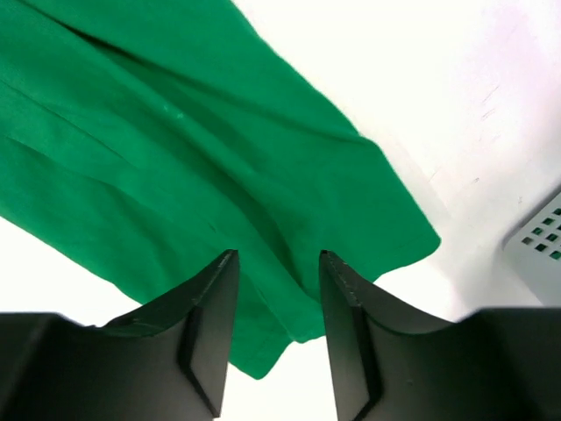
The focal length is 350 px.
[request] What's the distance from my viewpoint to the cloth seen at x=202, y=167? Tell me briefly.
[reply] The cloth seen at x=202, y=167 has a depth from the camera of 0.19m.
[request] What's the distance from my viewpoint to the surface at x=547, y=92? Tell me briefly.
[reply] The surface at x=547, y=92 has a depth from the camera of 0.24m.
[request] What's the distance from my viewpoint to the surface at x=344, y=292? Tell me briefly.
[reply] The surface at x=344, y=292 has a depth from the camera of 0.09m.
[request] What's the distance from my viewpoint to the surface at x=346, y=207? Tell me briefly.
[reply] The surface at x=346, y=207 has a depth from the camera of 0.23m.
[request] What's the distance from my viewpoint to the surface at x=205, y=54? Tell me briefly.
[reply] The surface at x=205, y=54 has a depth from the camera of 0.17m.
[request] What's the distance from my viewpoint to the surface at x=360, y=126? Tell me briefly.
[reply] The surface at x=360, y=126 has a depth from the camera of 0.22m.
